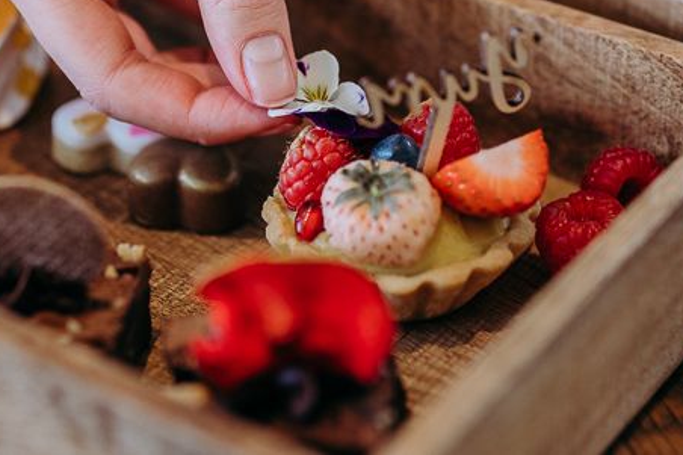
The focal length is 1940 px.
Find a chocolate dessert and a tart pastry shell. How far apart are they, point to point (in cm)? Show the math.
Chocolate dessert: at (52, 263), depth: about 40.9 cm
Tart pastry shell: at (425, 283), depth: about 42.7 cm
Difference in the image plane: about 8.0 cm
Depth difference = 42.7 - 40.9 = 1.8 cm
Total distance = sqrt(difference in the image plane^2 + depth difference^2) = sqrt(8.0^2 + 1.8^2) = 8.2 cm
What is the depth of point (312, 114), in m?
0.45
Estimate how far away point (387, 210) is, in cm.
42.2
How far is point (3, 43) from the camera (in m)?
0.52
